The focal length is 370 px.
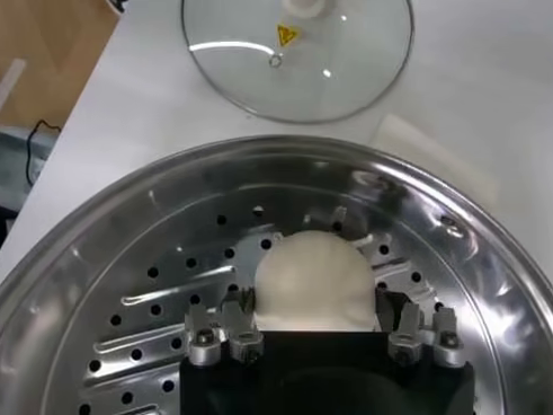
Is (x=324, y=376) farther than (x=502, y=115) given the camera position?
No

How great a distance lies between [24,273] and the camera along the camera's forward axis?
172 mm

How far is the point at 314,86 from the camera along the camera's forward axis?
0.431 meters

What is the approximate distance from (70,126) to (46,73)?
1.009m

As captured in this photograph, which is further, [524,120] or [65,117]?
[65,117]

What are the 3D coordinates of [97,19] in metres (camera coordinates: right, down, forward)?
(-0.602, -0.631, 1.271)

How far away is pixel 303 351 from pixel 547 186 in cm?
42.1

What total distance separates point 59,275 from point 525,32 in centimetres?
58.1

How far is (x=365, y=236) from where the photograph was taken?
9.77 inches

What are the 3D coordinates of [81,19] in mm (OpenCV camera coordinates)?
(-652, -629, 1269)

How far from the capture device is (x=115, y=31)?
17.58 inches

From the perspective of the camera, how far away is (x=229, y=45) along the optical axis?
1.443ft

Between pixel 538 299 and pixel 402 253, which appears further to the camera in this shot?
pixel 402 253

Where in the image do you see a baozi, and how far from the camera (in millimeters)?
(310, 282), 225 millimeters

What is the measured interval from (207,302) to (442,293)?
15.3cm

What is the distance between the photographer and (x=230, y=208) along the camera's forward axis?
247 millimetres

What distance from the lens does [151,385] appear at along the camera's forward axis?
0.227 m

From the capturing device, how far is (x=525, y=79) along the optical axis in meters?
0.450
